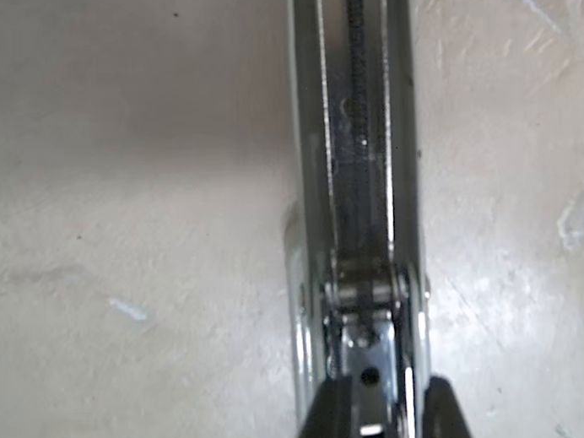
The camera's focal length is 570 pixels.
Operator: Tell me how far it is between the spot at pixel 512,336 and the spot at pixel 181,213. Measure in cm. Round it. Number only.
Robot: 9
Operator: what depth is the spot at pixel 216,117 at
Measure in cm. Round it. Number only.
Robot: 13
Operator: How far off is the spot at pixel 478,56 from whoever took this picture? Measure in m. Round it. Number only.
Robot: 0.12
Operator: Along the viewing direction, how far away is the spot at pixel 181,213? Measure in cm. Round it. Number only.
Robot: 14
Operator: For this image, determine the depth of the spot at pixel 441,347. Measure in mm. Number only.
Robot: 150
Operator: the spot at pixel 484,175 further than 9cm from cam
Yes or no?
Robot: Yes
